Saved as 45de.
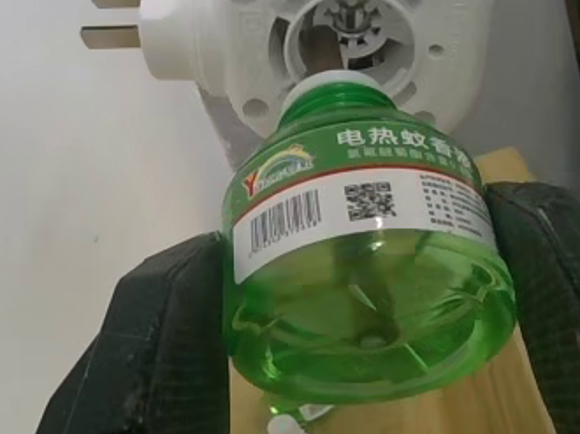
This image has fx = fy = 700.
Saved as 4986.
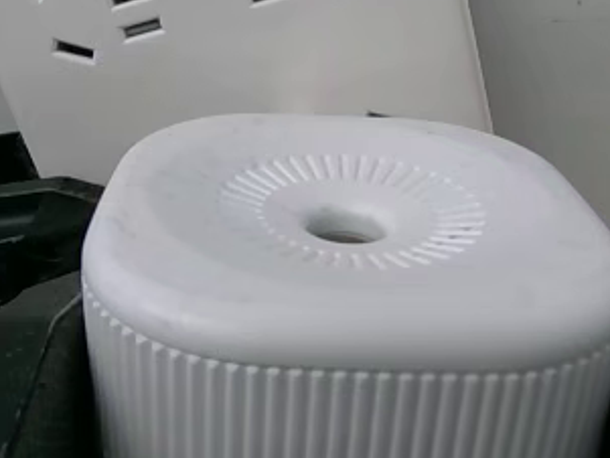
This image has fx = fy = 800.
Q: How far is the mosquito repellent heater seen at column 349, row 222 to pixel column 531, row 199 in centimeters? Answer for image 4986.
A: roughly 2.2 centimetres
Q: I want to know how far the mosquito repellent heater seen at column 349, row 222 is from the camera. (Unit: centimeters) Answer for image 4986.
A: Roughly 9.4 centimetres.
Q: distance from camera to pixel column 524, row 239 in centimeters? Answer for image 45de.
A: 8.7 centimetres, roughly.
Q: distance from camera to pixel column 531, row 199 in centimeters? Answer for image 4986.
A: That's 9.5 centimetres.
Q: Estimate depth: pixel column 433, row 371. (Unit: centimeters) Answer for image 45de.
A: It's about 10.7 centimetres away.
